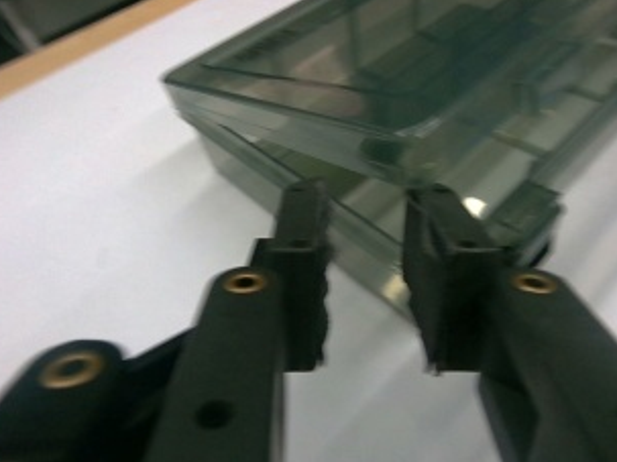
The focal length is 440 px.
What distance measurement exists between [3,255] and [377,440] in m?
0.175

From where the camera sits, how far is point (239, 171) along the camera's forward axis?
7.12 inches

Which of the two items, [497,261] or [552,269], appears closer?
[497,261]

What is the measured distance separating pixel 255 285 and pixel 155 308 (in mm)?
100

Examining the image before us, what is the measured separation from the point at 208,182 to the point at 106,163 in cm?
6.0

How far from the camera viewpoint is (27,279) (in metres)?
0.184

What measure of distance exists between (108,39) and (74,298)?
27.4cm

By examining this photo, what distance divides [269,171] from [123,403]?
8.9 centimetres

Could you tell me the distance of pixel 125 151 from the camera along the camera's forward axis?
23.0cm

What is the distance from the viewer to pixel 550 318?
6.6cm

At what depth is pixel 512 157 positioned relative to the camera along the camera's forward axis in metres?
0.180

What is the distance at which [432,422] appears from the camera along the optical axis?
0.397 ft

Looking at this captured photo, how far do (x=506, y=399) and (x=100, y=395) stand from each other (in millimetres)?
64

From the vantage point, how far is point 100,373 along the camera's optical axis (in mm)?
62

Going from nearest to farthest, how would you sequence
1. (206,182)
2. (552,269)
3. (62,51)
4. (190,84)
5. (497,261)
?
(497,261) → (552,269) → (190,84) → (206,182) → (62,51)

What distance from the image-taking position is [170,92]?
174 mm

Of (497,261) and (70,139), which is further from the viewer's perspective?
(70,139)

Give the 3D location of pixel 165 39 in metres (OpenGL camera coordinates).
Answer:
(-0.096, 0.130, -0.304)

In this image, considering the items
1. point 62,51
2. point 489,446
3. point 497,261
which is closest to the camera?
point 497,261

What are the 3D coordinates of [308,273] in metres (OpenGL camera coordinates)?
(0.000, -0.008, -0.082)

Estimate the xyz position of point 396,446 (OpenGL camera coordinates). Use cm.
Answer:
(2.4, -5.9, -11.9)

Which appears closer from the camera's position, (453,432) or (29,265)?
(453,432)

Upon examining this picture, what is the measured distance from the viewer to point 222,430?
5.1 cm
